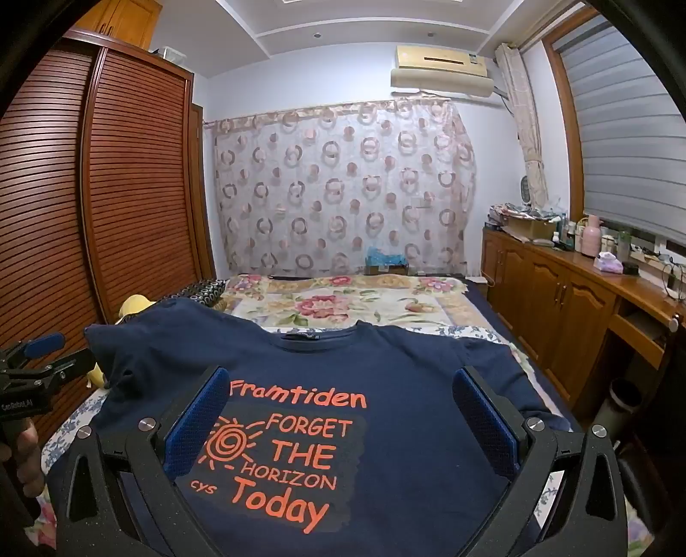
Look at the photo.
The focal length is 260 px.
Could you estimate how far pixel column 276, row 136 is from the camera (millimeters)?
In this image, the depth of pixel column 276, row 136 is roughly 1949 mm.

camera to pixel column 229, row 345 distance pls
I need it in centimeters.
From the viewpoint of this photo, pixel column 229, row 345 is 42.0 cm away.

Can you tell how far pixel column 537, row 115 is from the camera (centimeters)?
The range from the camera to pixel column 537, row 115 is 127.9 cm.

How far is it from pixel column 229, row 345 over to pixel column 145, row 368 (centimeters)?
Pixel column 229, row 345 and pixel column 145, row 368 sit about 15.4 cm from each other.

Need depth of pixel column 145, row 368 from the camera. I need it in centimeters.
From the viewpoint of this photo, pixel column 145, row 368 is 33.0 cm away.

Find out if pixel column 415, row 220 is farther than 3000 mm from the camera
no

